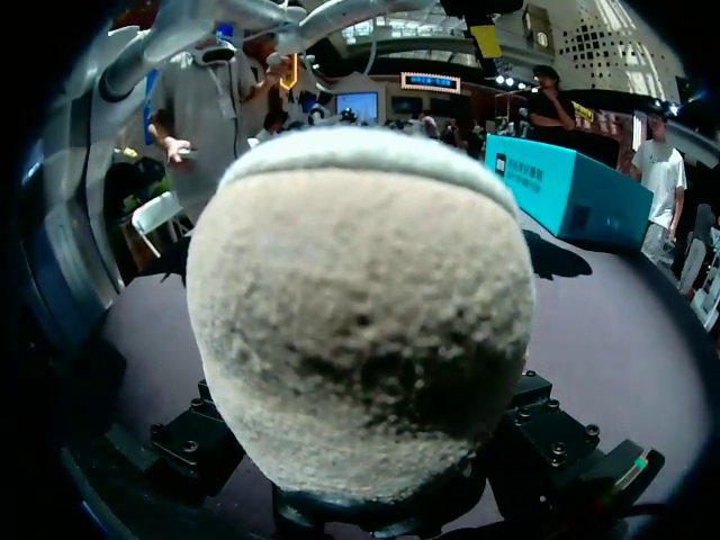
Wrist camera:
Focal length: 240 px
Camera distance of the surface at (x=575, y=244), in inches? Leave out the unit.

10.8

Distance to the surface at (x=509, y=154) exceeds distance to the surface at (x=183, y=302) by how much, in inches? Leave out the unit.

9.0

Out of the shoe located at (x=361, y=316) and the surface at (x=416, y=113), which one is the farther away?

surface at (x=416, y=113)

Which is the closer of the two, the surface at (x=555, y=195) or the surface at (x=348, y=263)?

surface at (x=348, y=263)

